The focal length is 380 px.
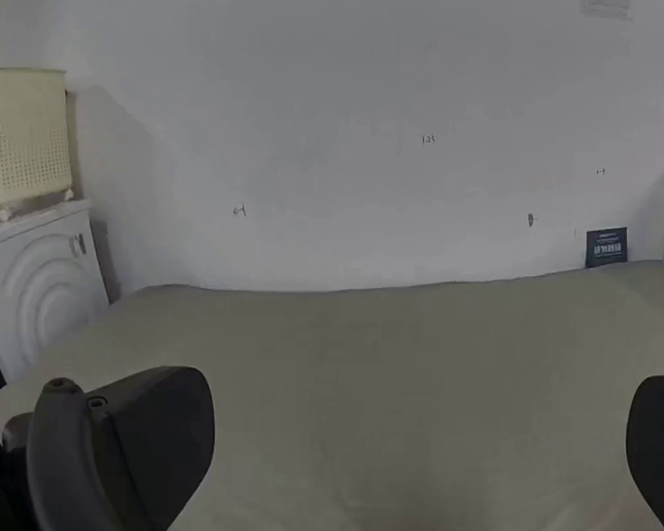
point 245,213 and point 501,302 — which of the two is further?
point 245,213

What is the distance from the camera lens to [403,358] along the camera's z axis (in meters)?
0.808

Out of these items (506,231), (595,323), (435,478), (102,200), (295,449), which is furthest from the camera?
(102,200)

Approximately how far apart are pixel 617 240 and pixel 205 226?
1.478 metres

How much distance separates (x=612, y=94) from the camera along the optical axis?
91.9 cm

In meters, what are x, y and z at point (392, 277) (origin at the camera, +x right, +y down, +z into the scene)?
(0.197, 0.042, 1.246)

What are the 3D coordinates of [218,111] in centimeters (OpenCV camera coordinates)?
(-40.0, -49.0, 116.5)

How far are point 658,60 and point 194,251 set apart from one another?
1840mm

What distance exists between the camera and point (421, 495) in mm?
466

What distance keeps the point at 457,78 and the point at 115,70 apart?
4.116 feet

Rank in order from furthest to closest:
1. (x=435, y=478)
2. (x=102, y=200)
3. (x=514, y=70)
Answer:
(x=102, y=200) > (x=514, y=70) > (x=435, y=478)

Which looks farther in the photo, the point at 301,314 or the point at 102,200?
the point at 102,200

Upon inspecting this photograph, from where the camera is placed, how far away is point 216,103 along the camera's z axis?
3.797 ft

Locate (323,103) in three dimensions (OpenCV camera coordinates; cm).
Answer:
(-4.1, -49.6, 110.2)

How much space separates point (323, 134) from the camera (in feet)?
3.721

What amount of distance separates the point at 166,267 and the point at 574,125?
154.2 centimetres

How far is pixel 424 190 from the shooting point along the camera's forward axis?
1.139 metres

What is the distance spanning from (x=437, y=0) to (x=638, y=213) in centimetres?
104.3

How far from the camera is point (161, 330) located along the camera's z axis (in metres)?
1.018

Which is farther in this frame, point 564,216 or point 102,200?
point 102,200

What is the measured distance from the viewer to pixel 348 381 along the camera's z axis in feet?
2.462

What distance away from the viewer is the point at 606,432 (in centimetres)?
46.6

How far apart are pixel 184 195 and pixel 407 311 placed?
85.7cm
